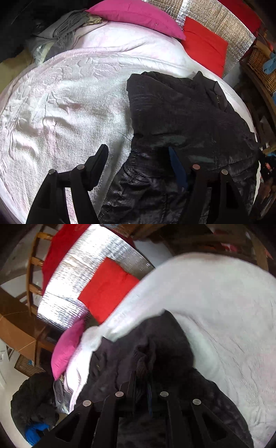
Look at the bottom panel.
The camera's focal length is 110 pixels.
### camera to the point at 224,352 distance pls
Depth: 12 cm.

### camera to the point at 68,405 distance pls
Depth: 56 cm.

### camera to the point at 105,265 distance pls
Depth: 58 cm.

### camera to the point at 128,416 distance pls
Depth: 6 cm.

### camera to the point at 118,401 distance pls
Depth: 7 cm.

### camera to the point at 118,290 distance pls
Depth: 59 cm.

